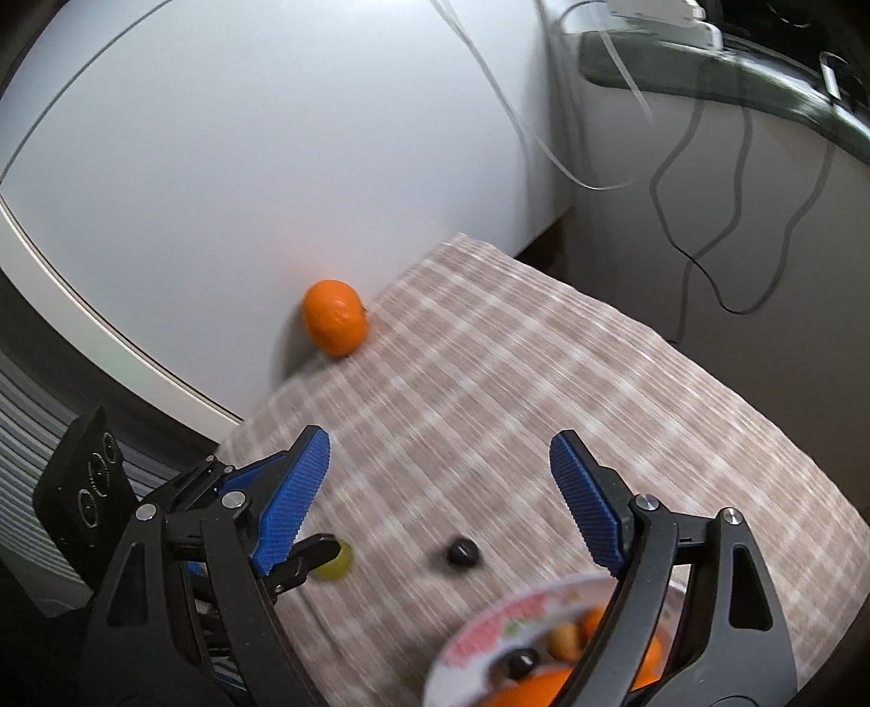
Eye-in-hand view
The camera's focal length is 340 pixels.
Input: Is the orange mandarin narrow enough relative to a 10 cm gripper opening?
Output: Yes
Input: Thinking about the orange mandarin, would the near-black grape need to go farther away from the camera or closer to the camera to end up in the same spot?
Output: farther
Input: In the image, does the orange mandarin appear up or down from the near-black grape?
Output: up
